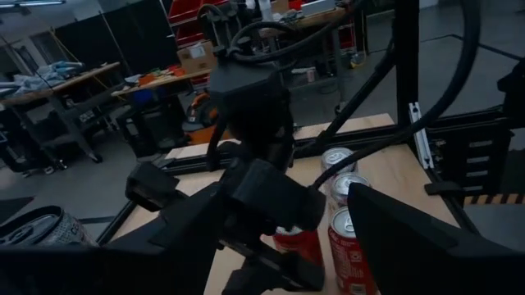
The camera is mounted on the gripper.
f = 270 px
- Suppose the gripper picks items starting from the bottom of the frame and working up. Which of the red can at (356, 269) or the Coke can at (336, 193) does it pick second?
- The Coke can.
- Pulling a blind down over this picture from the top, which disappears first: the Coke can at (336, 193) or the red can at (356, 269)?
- The Coke can.
